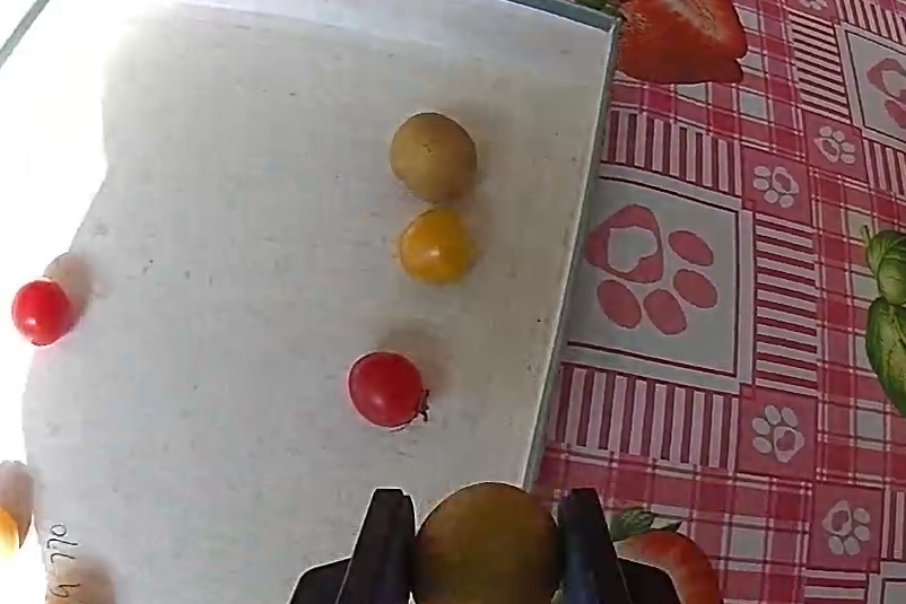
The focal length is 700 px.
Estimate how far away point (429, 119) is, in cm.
20.5
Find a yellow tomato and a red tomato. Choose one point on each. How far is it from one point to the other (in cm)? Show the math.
Yellow tomato: pixel (437, 245), depth ≈ 19.7 cm
Red tomato: pixel (388, 393), depth ≈ 18.2 cm
Gap across the image ≈ 4.2 cm
Depth gap = 19.7 − 18.2 = 1.5 cm
Distance = √(gap across the image² + depth gap²) = √(4.2² + 1.5²) = 4.5 cm
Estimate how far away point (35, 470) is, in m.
0.17
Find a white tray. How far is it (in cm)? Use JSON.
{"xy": [181, 132], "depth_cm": 21.9}
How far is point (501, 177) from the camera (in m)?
0.23
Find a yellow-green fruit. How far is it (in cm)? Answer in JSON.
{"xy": [488, 545], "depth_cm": 10.4}
